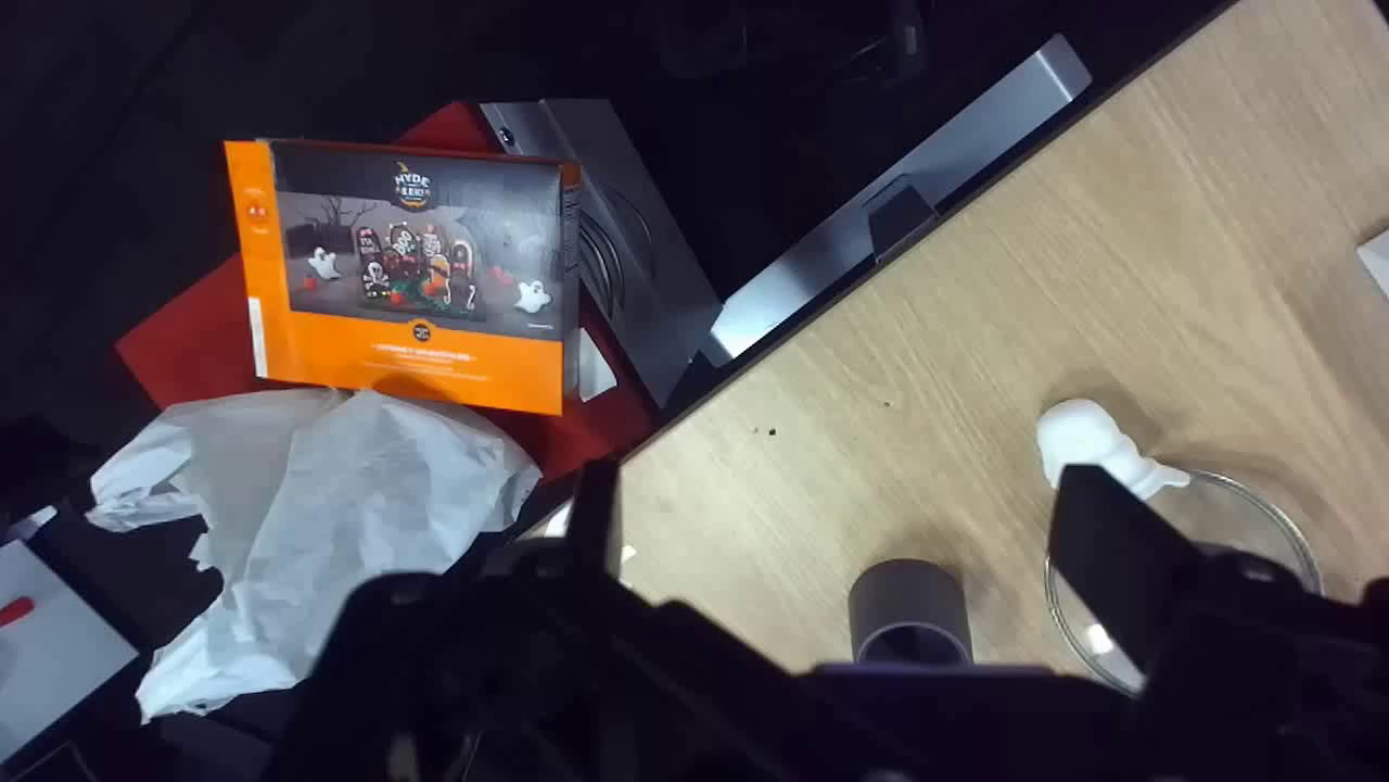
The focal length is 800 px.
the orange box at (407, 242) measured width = 26 centimetres
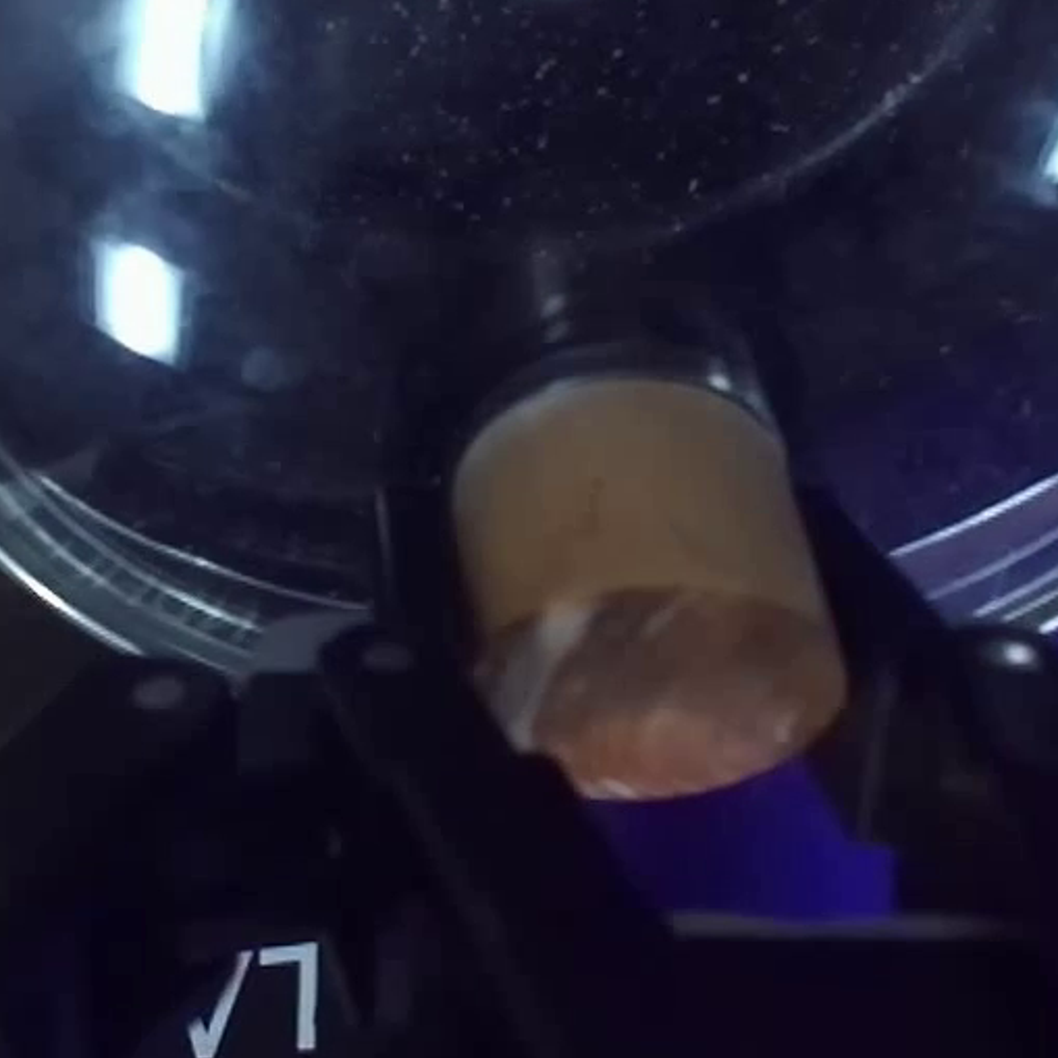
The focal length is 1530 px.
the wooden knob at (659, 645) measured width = 3 centimetres
